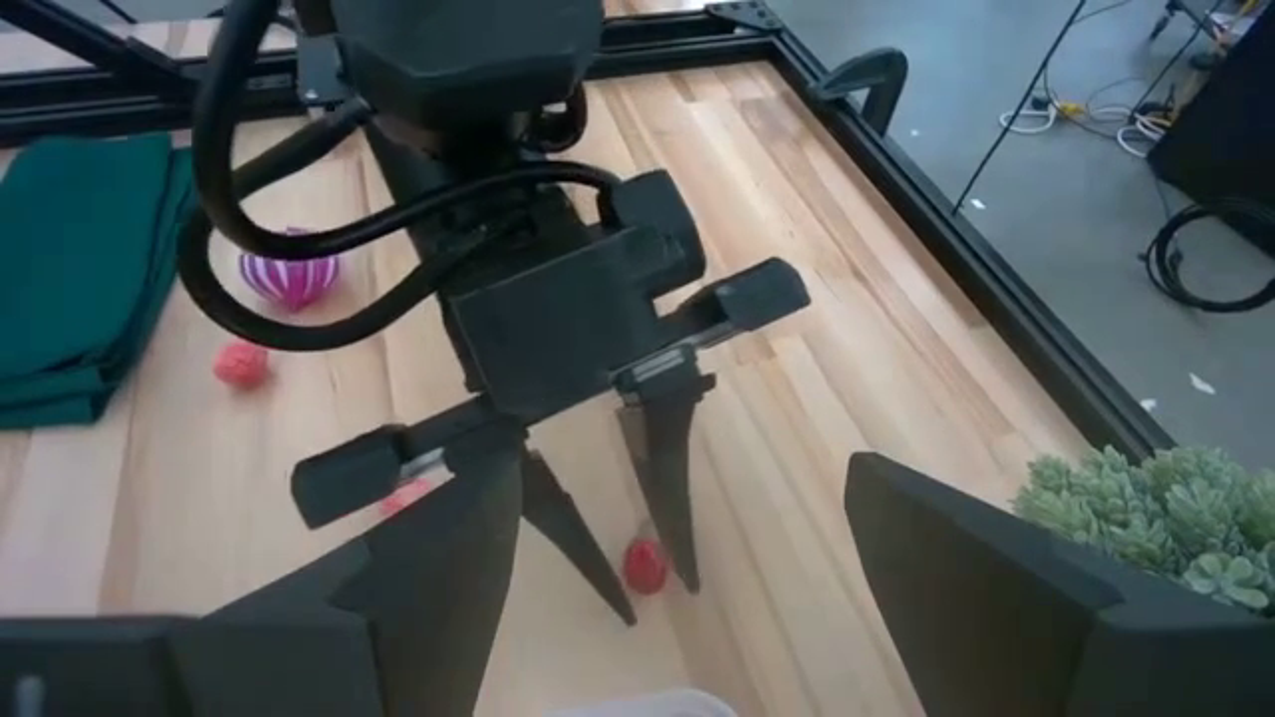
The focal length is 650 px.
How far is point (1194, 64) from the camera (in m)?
2.280
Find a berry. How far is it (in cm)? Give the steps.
Location: (646, 568)
Edge pixels: (645, 538), (645, 594)
Apparent size = 594 - 538 = 56 px
Actual size ≈ 2.6 cm
Depth = focal length × actual size / apparent size = 650 × 2.6 / 56 = 30.2 cm
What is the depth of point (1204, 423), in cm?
143.1
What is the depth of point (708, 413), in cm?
37.8
